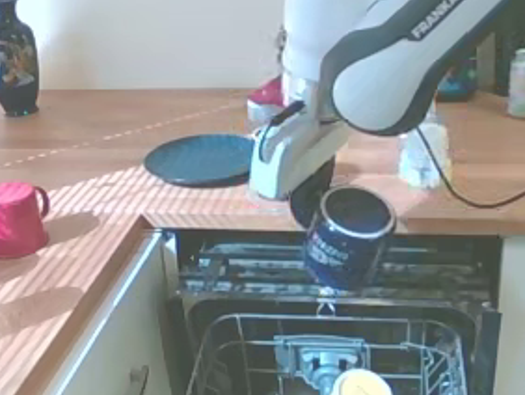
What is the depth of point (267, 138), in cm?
74.2
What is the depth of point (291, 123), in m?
0.767
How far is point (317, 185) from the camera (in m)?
0.877
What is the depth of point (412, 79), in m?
0.600
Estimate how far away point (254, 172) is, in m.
0.778
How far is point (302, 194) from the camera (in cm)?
86.6
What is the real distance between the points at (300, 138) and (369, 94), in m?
0.160
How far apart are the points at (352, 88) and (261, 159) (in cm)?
16.3
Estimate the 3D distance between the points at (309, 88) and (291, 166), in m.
0.087
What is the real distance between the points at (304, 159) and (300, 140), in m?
0.033
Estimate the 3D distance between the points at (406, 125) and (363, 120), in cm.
3.6
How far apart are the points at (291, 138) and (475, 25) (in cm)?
24.0
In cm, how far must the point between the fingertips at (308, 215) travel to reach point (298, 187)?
6.2
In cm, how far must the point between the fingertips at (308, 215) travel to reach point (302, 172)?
12.0
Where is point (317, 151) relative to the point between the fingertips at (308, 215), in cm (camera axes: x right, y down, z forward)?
0.0, -7.5, -9.8
